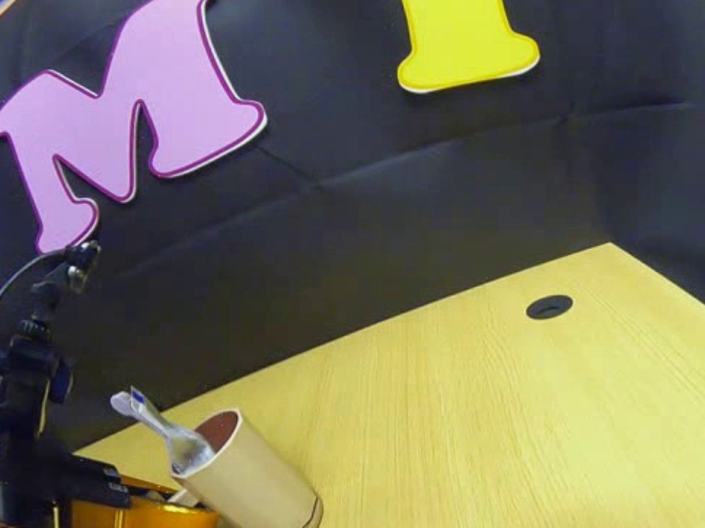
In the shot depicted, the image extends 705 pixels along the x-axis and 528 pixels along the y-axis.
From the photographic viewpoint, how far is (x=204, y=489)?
280 mm

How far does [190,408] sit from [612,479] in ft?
1.91

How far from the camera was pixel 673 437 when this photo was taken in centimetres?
22.9

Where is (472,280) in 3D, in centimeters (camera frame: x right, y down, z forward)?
(15.2, 2.2, 58.5)

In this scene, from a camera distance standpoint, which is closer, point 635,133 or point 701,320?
point 701,320

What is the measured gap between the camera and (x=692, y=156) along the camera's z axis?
465 mm

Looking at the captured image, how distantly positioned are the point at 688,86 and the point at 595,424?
0.48 m

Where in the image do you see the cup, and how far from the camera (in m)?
(258, 489), 0.294 m

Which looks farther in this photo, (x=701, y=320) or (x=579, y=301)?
(x=579, y=301)

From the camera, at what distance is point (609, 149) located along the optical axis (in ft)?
1.62

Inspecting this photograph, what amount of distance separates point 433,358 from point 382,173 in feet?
0.80

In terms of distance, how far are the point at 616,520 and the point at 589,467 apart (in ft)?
0.17

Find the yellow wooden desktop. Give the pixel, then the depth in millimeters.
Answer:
(586,458), 252 millimeters

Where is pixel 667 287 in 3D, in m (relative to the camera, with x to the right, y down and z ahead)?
(0.318, 0.013, 0.402)

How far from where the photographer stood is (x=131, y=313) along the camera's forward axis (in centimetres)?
61.2

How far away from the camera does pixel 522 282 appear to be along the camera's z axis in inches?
21.67

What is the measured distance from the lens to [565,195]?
527mm

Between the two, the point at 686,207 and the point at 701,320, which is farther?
the point at 686,207

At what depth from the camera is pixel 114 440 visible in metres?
0.68
